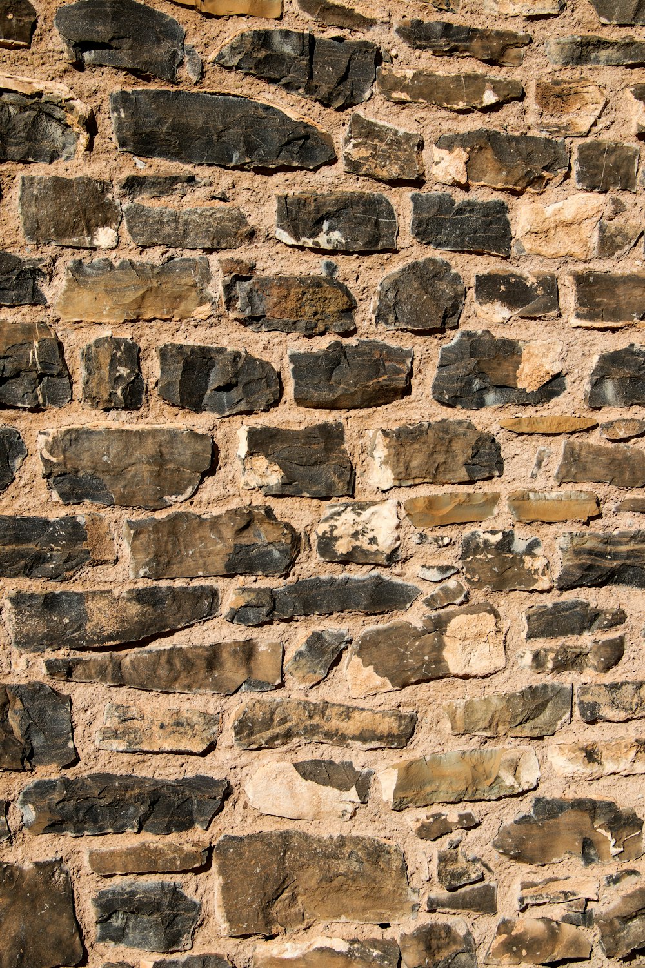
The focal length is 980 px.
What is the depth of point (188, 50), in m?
1.539
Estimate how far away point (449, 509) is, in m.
1.641
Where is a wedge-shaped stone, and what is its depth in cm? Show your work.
Position in the image: (179, 668)
Edge pixels: (48, 670), (280, 666)
Apparent size = √((280 - 48)² + (670 - 666)²) = 232 px
Real size ≈ 37.0 cm
Distance = focal length · real size / apparent size = 980 · 37.0 / 232 = 156.3 cm
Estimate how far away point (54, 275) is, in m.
1.517
